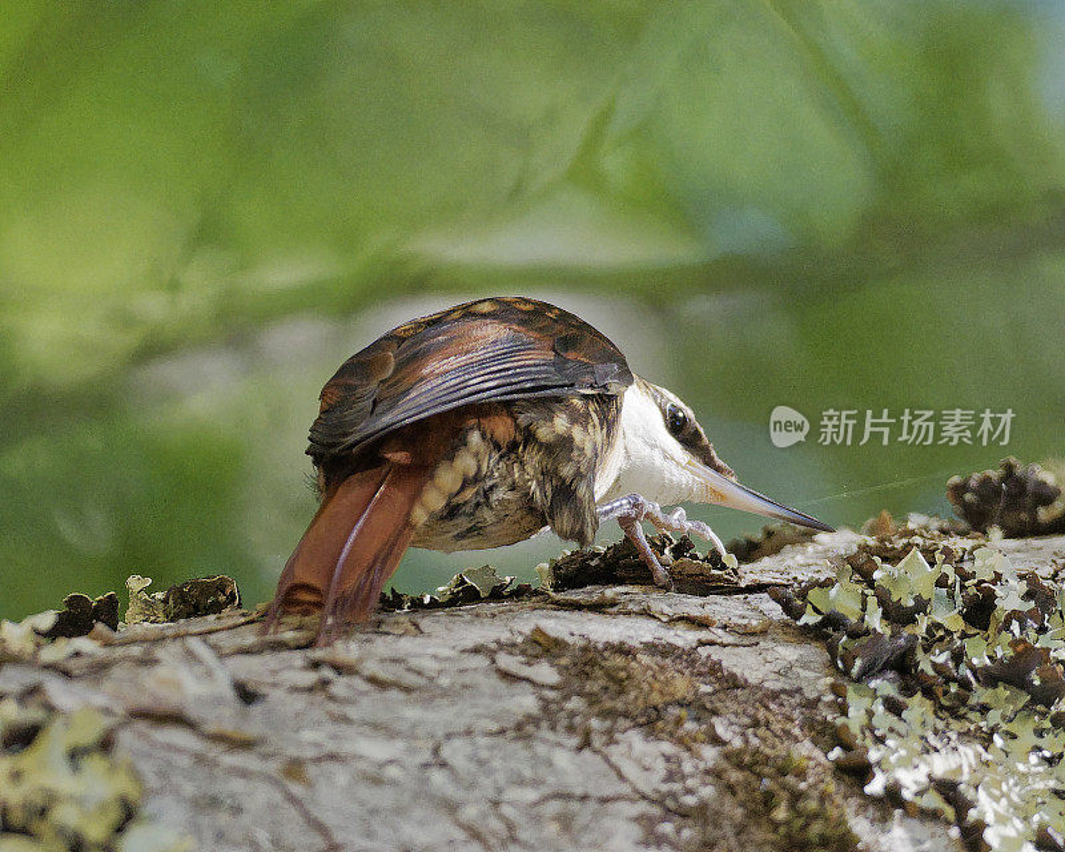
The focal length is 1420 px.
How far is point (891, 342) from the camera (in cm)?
30.2
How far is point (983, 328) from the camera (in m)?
0.31
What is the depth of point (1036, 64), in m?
0.30
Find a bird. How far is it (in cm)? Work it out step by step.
Pixel: (494, 453)
Opposite edges: (318, 485), (694, 417)
Apparent span = sqrt((694 - 318)^2 + (485 - 417)^2) = 382 px
Real span: about 5.9 cm
Distance from the camera = focal length * real span / apparent span = 1420 * 5.9 / 382 = 21.9 cm
